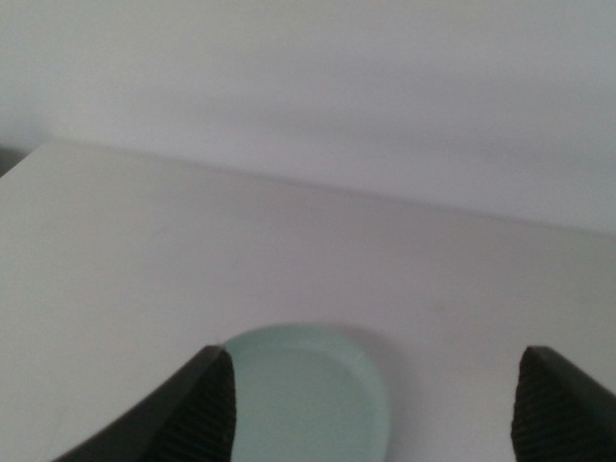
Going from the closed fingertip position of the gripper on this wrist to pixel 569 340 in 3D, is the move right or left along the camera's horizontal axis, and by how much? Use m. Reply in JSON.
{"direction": "right", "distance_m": 0.215}

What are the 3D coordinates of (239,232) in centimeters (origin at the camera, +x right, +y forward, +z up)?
(-7.8, 66.7, -0.2)

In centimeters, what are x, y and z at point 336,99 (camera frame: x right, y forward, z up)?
(3.0, 60.8, 13.8)

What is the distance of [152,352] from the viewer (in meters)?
0.560

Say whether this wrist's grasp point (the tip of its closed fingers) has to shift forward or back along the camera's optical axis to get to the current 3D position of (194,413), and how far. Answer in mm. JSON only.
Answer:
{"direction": "back", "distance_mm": 25}

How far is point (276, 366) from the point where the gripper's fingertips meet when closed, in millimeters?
416

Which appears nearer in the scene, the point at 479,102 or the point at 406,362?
the point at 406,362

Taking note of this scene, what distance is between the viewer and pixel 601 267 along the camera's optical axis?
0.552 metres

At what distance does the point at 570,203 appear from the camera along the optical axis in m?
0.584

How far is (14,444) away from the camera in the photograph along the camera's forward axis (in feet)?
1.687

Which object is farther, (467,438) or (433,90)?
(433,90)

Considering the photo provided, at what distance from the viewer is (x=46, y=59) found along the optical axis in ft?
2.418

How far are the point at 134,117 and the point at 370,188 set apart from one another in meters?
0.315

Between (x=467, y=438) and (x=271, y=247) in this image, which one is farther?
(x=271, y=247)

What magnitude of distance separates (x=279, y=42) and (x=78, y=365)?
0.371m

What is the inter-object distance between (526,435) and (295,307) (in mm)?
467

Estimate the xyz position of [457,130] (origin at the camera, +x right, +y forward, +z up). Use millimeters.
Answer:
(150, 577, 101)

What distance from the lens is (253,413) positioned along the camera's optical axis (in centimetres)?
49.1

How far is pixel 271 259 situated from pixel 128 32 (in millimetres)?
300

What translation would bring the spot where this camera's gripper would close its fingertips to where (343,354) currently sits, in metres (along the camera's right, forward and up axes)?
(0.019, 0.400, -0.078)

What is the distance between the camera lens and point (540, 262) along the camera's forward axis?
569 mm

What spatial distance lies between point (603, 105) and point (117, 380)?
1.655 ft

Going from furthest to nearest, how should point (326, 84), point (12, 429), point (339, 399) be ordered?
point (326, 84)
point (12, 429)
point (339, 399)

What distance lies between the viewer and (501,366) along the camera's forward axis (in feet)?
1.604

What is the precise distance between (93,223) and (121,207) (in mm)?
39

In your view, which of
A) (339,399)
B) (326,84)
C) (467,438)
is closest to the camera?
(467,438)

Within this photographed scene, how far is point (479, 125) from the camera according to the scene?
564 millimetres
